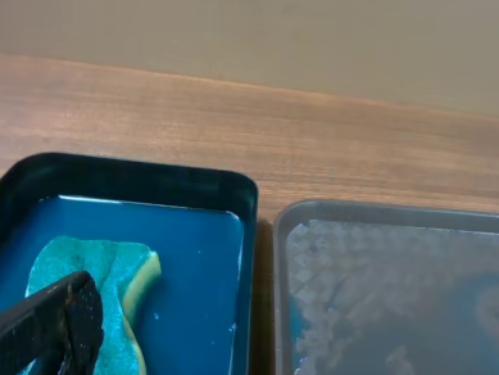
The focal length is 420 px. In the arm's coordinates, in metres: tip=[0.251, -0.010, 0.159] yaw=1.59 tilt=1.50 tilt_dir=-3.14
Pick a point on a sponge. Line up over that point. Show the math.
Sponge: at (121, 265)
Going straight down, the gripper lands: below the picture
Gap right in the picture ≈ -0.095 m
Gap up in the picture ≈ 0.120 m
Picture right, in the arm's axes = (cos(yaw), sin(yaw)) = (cos(1.59), sin(1.59)) = (-0.019, 1.000)
Picture up, in the arm's axes = (-sin(yaw), cos(yaw)) = (-1.000, -0.019)
Move = gap right × picture right + gap up × picture up = -0.095 × (-0.019, 1.000) + 0.120 × (-1.000, -0.019) = (-0.118, -0.097) m
Target = tip + move = (0.251, -0.010) + (-0.118, -0.097) = (0.133, -0.107) m
Length of the move = √((-0.118)² + (-0.097)²) = 0.153 m
Lined up to begin with (within 0.02 m)? 0.153 ≥ 0.02, so no
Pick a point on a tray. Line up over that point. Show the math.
Tray: at (398, 275)
Going straight down, the gripper lands: below the picture
Gap right in the picture ≈ 0.103 m
Gap up in the picture ≈ 0.171 m
Picture right, in the arm's axes = (cos(yaw), sin(yaw)) = (cos(1.59), sin(1.59)) = (-0.019, 1.000)
Picture up, in the arm's axes = (-sin(yaw), cos(yaw)) = (-1.000, -0.019)
Move = gap right × picture right + gap up × picture up = 0.103 × (-0.019, 1.000) + 0.171 × (-1.000, -0.019) = (-0.173, 0.100) m
Target = tip + move = (0.251, -0.010) + (-0.173, 0.100) = (0.078, 0.090) m
Length of the move = √((-0.173)² + 0.100²) = 0.200 m
Lined up to begin with (within 0.02 m)? 0.200 ≥ 0.02, so no
